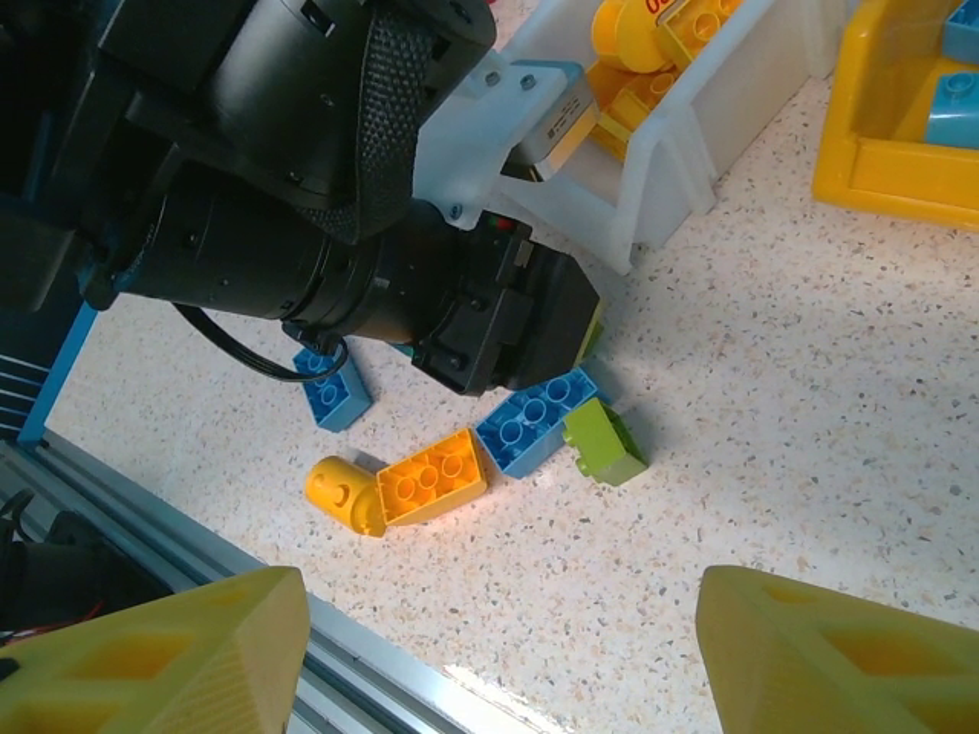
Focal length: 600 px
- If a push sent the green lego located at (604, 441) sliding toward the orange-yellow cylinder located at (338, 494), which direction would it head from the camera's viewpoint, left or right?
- Left.
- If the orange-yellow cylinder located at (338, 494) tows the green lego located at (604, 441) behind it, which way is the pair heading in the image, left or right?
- Left.
